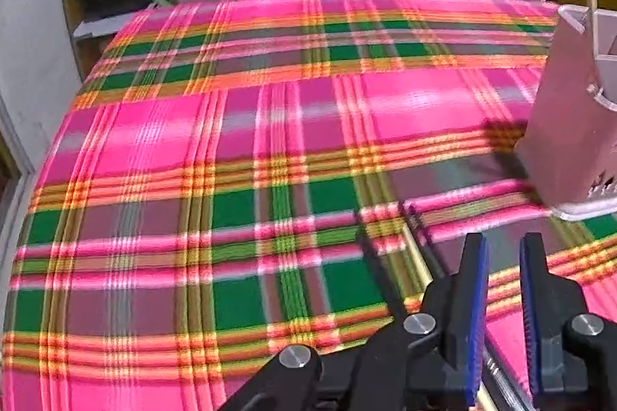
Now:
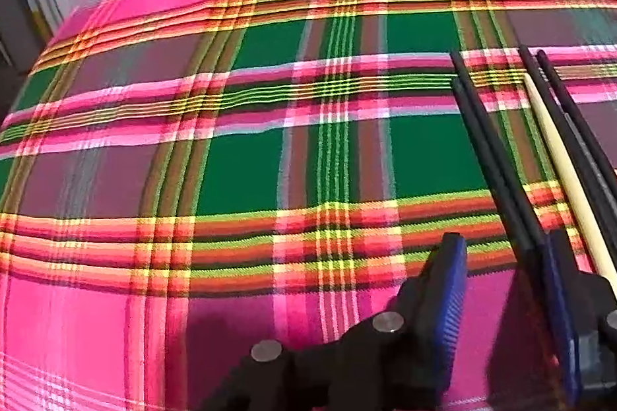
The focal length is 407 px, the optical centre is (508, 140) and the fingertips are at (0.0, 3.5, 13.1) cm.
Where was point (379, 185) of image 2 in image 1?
[322, 306]
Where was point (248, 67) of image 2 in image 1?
[223, 228]
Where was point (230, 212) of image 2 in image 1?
[237, 328]
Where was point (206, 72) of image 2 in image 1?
[194, 231]
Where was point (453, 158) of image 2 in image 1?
[363, 286]
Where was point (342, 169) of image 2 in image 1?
[300, 298]
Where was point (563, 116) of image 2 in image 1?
[427, 252]
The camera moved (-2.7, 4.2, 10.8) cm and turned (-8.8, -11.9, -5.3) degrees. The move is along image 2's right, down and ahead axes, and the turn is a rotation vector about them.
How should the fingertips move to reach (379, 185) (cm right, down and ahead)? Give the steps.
In image 1: (322, 306)
Lens distortion: too large to triangulate
Depth by eye: about 14.0 cm
Right of the camera: about -4.6 cm
Down from the camera: about 1.6 cm
Offset = (right, down, depth) - fingertips = (-4.6, 1.6, 14.0) - (0.0, 3.5, 13.1) = (-4.6, -1.9, 0.9) cm
Would the fingertips close on that exact spot? maybe
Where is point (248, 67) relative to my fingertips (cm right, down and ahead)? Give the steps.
In image 1: (223, 228)
Lens distortion: too large to triangulate
Depth by eye: about 16.2 cm
Right of the camera: about -12.3 cm
Down from the camera: about -3.5 cm
Offset = (right, down, depth) - fingertips = (-12.3, -3.5, 16.2) - (0.0, 3.5, 13.1) = (-12.3, -7.0, 3.1) cm
Would the fingertips close on that exact spot? no
